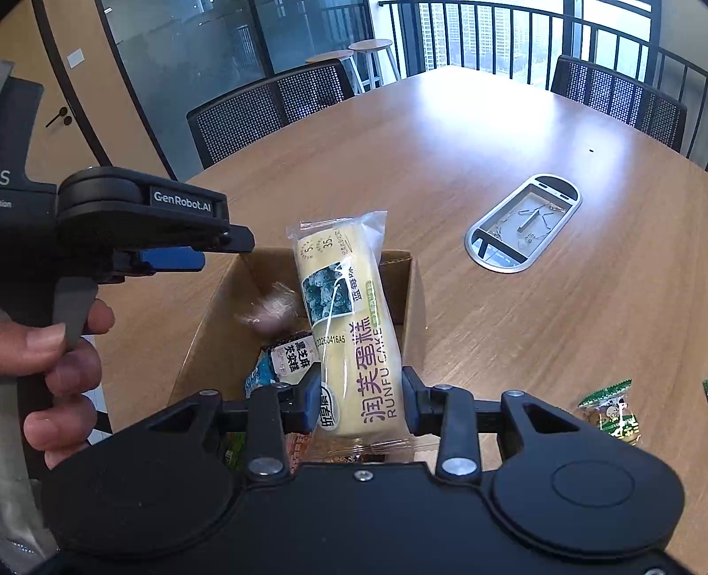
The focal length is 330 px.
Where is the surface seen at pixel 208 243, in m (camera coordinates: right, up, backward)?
(-0.080, 0.026, -0.157)

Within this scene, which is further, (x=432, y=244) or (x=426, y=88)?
(x=426, y=88)

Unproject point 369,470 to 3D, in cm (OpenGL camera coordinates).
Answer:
(0.1, -3.4, -5.7)

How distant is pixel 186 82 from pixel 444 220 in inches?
71.43

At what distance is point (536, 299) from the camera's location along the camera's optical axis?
1.038ft

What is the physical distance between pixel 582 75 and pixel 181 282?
3.689 feet

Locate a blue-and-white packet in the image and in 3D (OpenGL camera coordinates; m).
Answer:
(283,363), at (-0.068, -0.060, -0.276)

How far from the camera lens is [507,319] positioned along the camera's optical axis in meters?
0.31

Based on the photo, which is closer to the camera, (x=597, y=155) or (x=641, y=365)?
(x=641, y=365)

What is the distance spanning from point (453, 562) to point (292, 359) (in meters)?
0.25

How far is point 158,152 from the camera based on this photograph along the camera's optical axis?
148.5cm

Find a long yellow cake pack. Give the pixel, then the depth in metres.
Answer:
(350,327), 0.138 metres

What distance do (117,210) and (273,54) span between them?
6.983 ft

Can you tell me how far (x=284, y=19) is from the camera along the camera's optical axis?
1.46 meters

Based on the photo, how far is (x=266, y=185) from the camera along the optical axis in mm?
527

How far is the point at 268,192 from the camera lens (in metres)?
0.51

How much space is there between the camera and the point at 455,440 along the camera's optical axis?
6.7 cm

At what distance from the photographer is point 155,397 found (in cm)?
30.5
